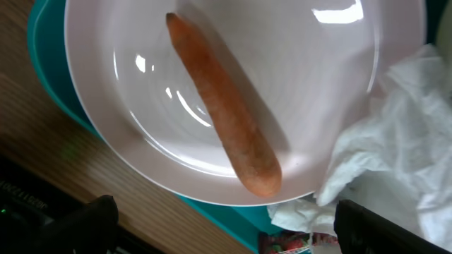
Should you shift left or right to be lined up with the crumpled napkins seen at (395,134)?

right

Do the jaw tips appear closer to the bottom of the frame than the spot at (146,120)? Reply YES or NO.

YES

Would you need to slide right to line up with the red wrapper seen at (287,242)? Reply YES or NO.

YES

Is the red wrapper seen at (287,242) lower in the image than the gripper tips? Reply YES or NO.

YES

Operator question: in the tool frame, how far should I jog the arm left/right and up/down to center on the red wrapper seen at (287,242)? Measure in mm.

right 48 mm and down 86 mm

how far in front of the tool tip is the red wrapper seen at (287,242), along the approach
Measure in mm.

50 mm

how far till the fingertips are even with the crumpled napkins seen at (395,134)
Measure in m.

0.032 m

